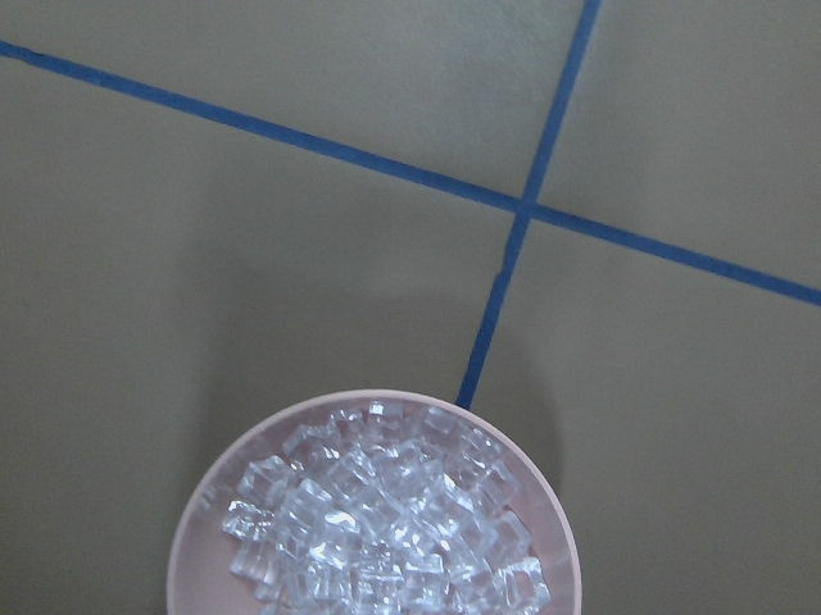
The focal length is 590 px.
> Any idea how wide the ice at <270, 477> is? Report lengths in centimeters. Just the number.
2.5
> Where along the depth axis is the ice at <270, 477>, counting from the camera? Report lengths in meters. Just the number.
0.333
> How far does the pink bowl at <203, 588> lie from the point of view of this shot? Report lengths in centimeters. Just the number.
31.5
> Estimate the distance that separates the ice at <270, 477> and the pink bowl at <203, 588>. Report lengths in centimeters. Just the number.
6.5
